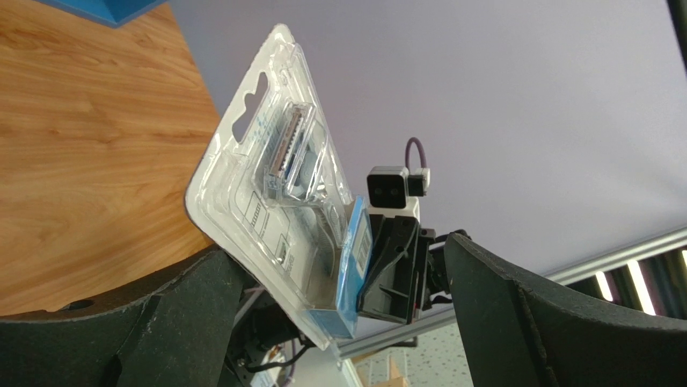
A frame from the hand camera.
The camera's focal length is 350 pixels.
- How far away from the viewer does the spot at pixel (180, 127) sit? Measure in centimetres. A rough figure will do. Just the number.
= 59
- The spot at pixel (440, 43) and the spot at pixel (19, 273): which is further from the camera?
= spot at pixel (440, 43)
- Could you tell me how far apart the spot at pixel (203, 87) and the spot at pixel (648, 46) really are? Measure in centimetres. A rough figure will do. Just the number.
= 92
